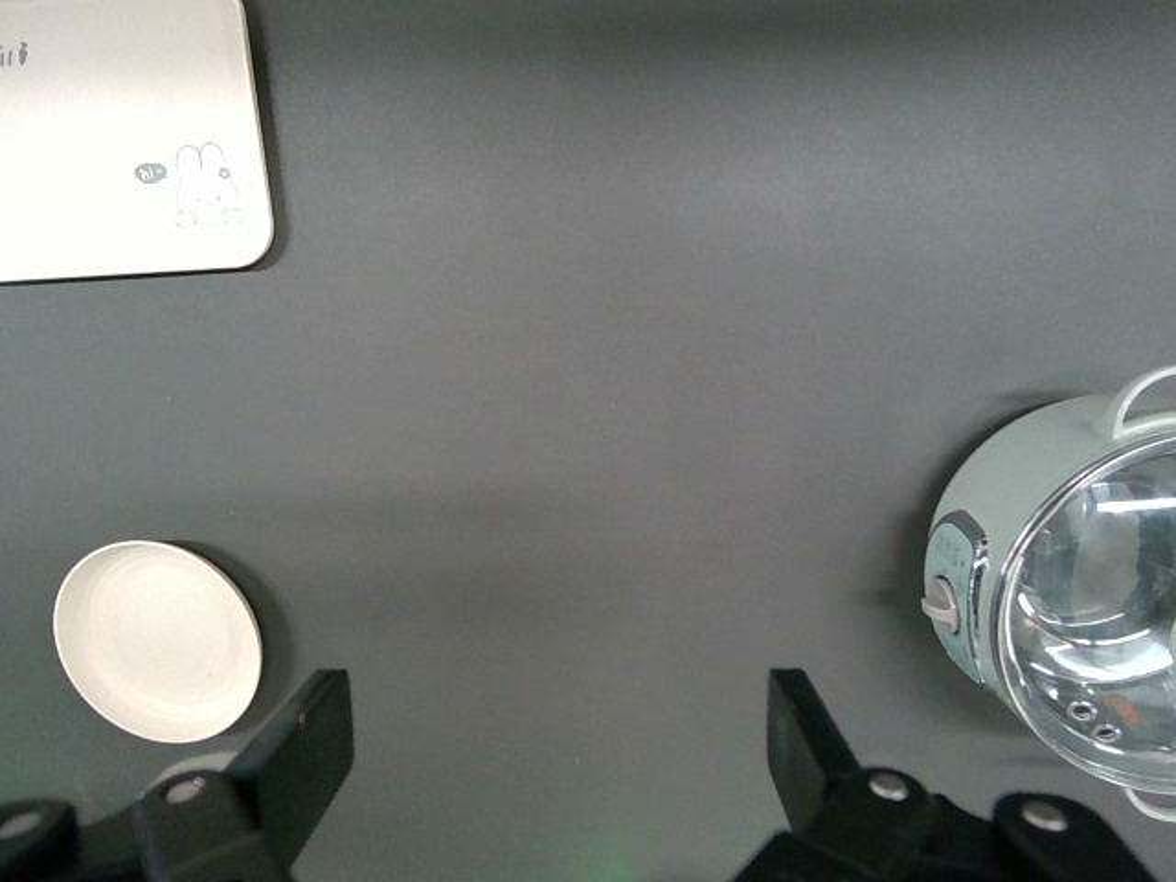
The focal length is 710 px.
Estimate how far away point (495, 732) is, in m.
0.65
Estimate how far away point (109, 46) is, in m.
0.55
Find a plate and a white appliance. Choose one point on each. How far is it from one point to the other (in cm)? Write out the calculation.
Plate: pixel (157, 634), depth ~ 66.1 cm
White appliance: pixel (133, 155), depth ~ 56.7 cm
Offset across the image ~ 41.4 cm
Depth offset = 66.1 - 56.7 = 9.4 cm
Straight-line distance = sqrt(offset across the image**2 + depth offset**2) = sqrt(41.4**2 + 9.4**2) = 42.5 cm
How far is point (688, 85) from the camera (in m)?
0.52
